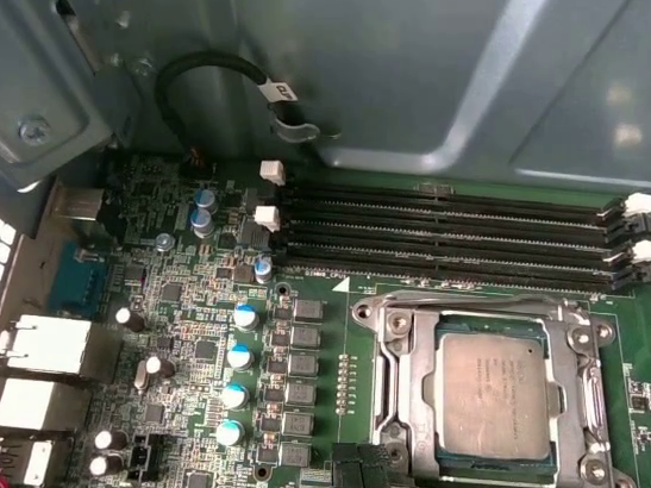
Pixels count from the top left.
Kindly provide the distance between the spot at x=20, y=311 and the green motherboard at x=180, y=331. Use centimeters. They're about 5.2 cm apart.
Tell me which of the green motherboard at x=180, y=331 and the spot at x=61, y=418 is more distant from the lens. The green motherboard at x=180, y=331, by depth.
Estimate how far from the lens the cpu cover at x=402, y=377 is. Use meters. The cpu cover at x=402, y=377 sits about 0.167 m away.
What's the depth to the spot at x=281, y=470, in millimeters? Looks like 159 mm.
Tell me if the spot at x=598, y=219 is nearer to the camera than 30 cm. yes
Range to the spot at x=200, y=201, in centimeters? It's 18.8 cm away.
